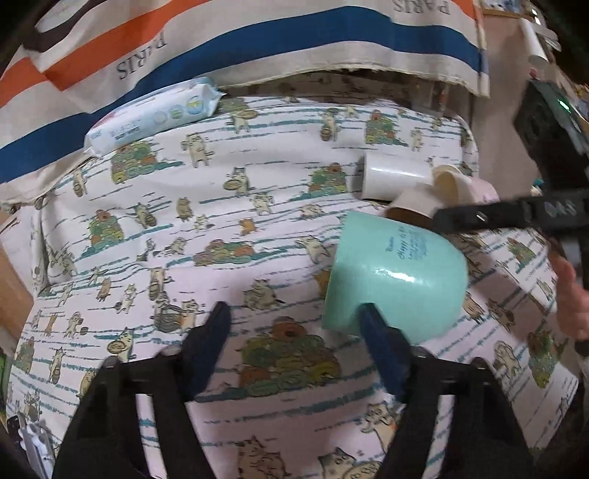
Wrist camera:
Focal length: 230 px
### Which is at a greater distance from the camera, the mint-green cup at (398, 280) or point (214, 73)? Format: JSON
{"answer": "point (214, 73)"}

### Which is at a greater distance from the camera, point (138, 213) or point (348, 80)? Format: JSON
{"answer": "point (348, 80)"}

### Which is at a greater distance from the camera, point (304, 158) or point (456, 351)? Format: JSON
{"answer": "point (304, 158)"}

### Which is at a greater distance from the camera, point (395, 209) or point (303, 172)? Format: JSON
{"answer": "point (303, 172)"}

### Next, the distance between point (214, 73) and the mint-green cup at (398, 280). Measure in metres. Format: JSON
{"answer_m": 0.394}

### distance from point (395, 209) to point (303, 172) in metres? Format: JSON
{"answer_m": 0.183}

